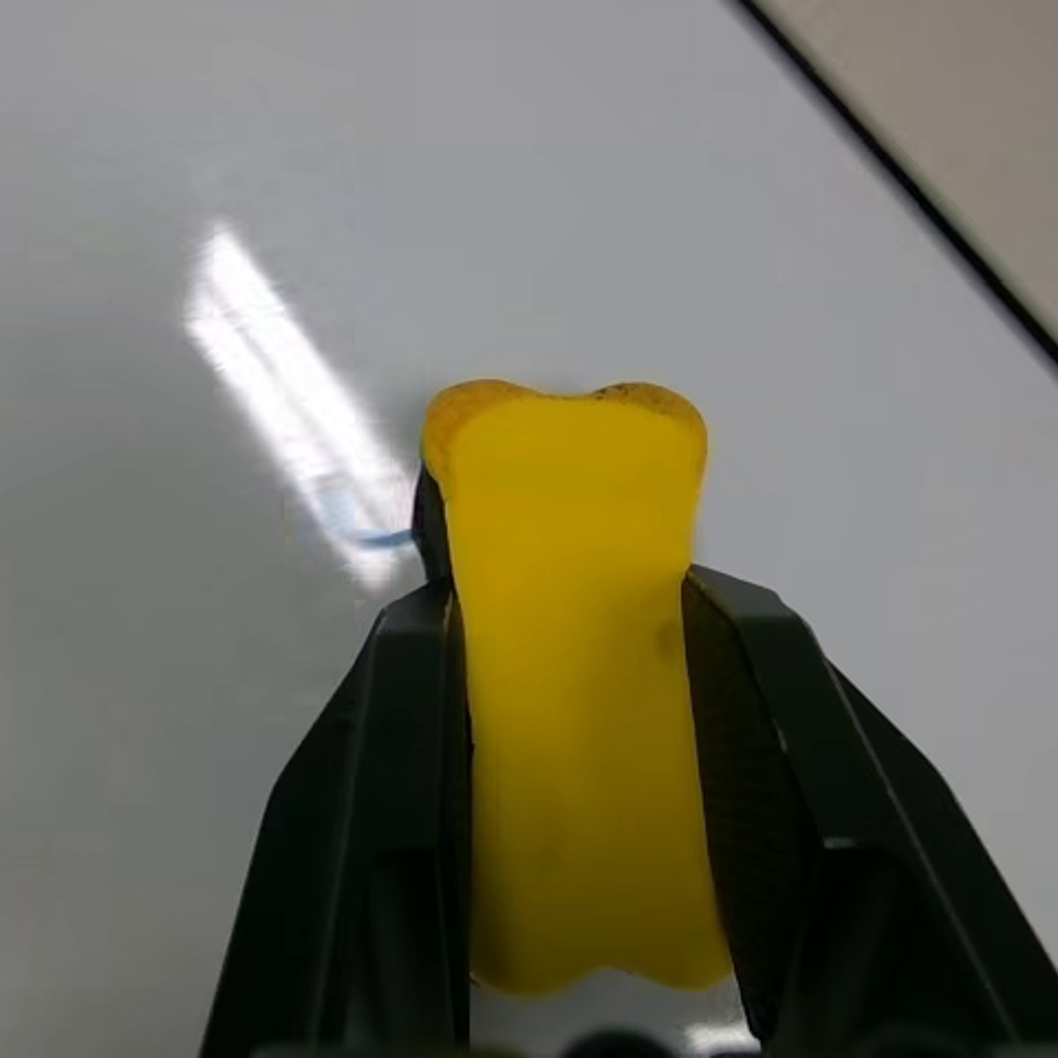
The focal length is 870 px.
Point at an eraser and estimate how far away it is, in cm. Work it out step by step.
Position in the image: (567, 664)
Opposite edges: (564, 396), (590, 973)
Size in pixels = sqrt((590 - 564)^2 + (973 - 396)^2) = 578 px
True size ≈ 5.9 cm
Distance = focal length * true size / size in pixels = 870 * 5.9 / 578 = 8.9 cm
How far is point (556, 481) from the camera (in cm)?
9.6
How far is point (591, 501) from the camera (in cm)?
9.6
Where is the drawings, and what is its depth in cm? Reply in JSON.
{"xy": [369, 536], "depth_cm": 11.8}
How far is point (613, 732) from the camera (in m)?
0.089
